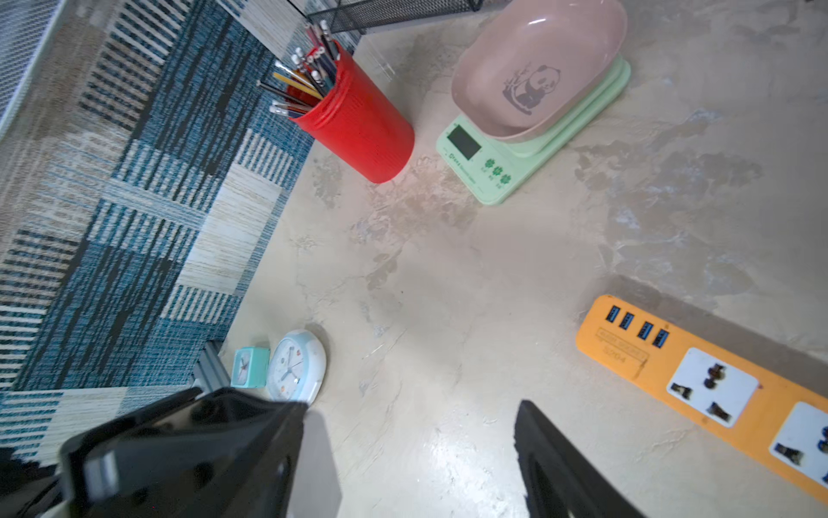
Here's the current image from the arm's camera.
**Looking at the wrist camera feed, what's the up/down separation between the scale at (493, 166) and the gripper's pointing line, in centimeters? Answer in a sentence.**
Moving 2.5 centimetres up aligns it.

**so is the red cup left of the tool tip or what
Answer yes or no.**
Yes.

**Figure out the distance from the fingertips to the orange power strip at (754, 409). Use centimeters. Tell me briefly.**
Around 23.6 centimetres, I'd say.

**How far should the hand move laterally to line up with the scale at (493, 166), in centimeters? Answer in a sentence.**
It's 9.4 centimetres right.

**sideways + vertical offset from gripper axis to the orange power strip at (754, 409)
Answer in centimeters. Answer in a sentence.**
The gripper should go 21.6 centimetres right and 7.3 centimetres down.

